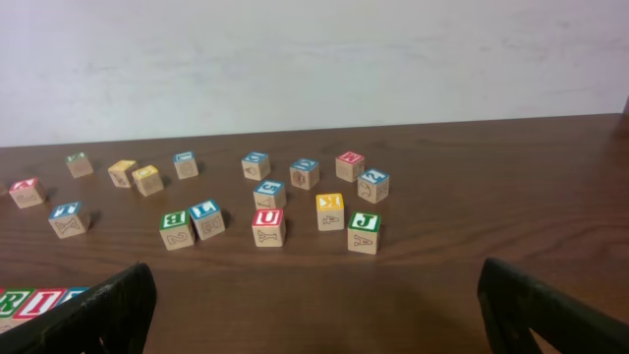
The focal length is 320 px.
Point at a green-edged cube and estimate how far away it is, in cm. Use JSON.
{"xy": [175, 227], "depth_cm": 34.4}
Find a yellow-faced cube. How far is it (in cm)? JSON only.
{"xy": [147, 178], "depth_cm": 44.7}
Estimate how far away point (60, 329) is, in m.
0.061
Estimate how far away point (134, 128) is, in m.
0.637
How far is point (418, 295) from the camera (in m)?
0.281
